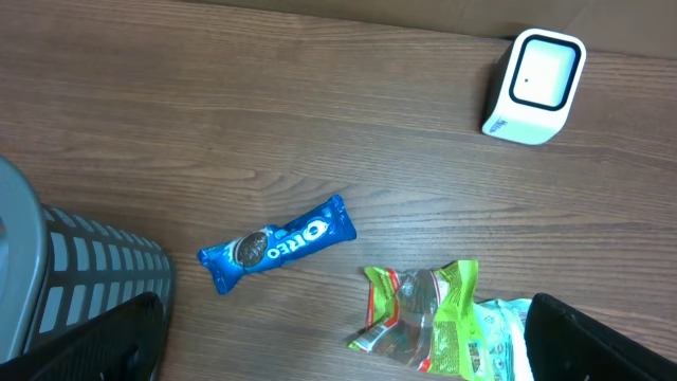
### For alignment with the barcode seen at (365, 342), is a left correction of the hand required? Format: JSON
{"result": false}

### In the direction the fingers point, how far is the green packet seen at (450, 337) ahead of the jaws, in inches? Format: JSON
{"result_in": 8.6}

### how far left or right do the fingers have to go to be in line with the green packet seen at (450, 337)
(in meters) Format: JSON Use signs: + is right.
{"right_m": 0.131}

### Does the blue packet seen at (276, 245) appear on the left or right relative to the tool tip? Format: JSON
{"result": "left"}

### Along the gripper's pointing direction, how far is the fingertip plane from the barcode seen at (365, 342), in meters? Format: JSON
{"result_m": 0.208}

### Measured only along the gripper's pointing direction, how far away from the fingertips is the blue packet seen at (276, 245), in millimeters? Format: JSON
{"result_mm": 283}

